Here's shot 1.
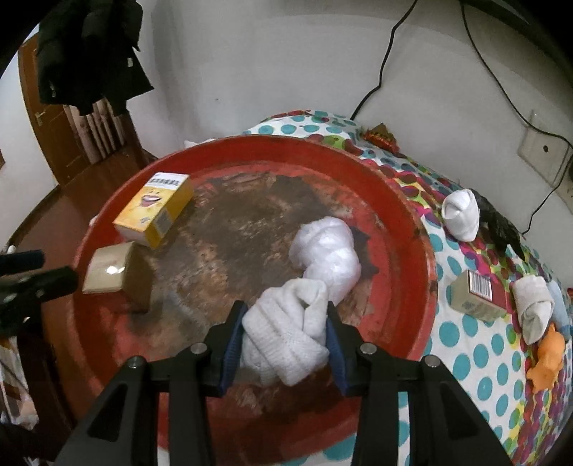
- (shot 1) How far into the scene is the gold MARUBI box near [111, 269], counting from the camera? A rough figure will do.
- About 128mm.
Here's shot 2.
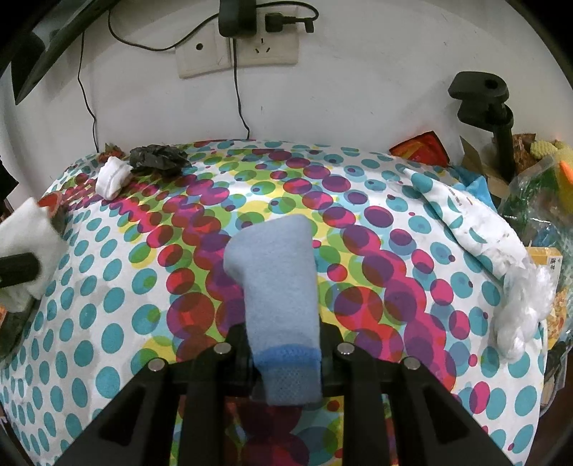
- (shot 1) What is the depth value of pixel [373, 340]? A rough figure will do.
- The camera is 142mm from pixel [373, 340].
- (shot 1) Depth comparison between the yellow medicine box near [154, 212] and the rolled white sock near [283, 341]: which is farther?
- The yellow medicine box is further away.
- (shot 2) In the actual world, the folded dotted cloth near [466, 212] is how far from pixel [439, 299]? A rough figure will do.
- ~100mm
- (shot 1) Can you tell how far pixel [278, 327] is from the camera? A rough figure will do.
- 94mm, roughly.
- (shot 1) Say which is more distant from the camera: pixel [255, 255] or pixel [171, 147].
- That would be pixel [171, 147].
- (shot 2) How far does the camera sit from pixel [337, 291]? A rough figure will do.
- About 137mm from the camera.
